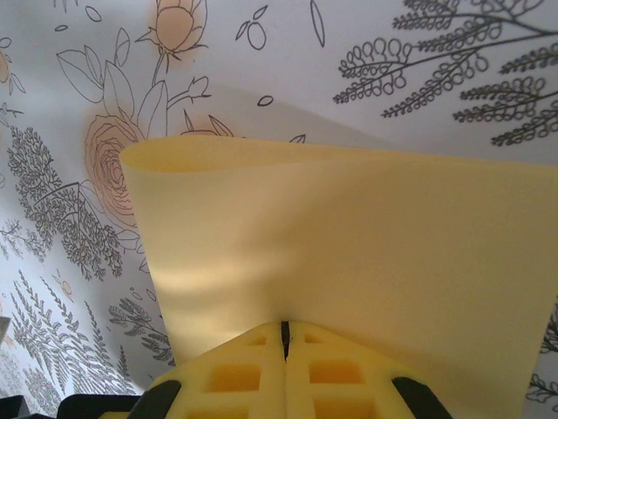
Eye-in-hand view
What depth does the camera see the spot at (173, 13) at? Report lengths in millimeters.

83 millimeters.

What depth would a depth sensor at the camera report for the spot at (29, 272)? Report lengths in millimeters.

193 millimeters.

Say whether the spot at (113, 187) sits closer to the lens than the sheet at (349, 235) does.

No.

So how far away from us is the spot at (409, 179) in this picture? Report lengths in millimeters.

65 millimeters.

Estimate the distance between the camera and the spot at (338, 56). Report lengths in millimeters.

65 millimeters.

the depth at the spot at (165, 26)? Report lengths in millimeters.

85 millimeters.

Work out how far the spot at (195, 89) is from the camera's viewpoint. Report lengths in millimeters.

86 millimeters.

